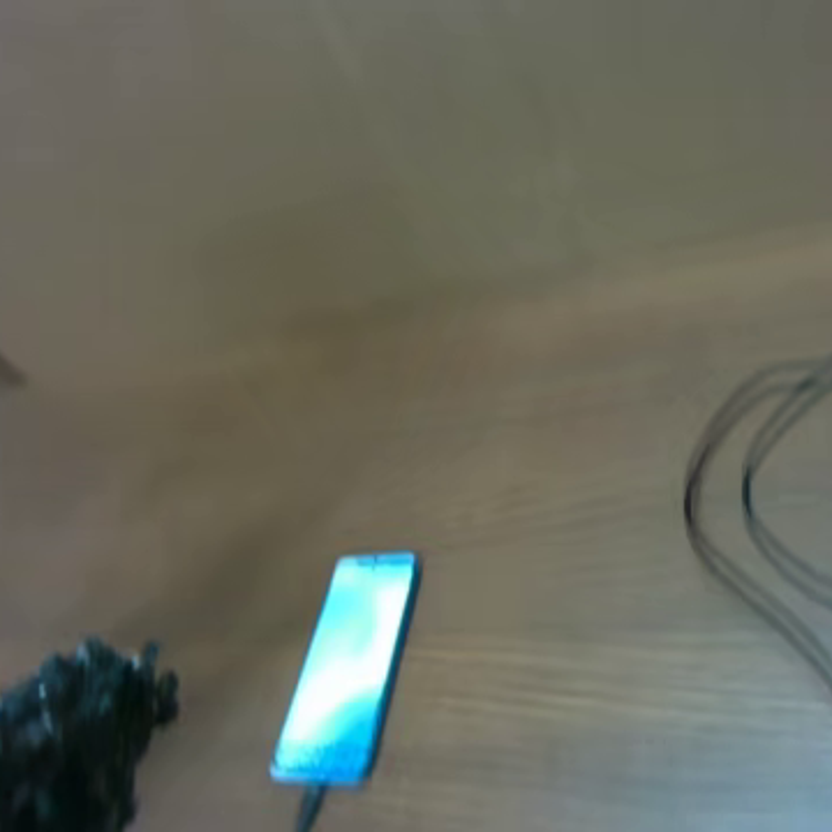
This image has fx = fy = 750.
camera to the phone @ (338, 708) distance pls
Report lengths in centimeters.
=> Estimated at 50.8 cm.
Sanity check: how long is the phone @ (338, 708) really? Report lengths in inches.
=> 6.5 in.
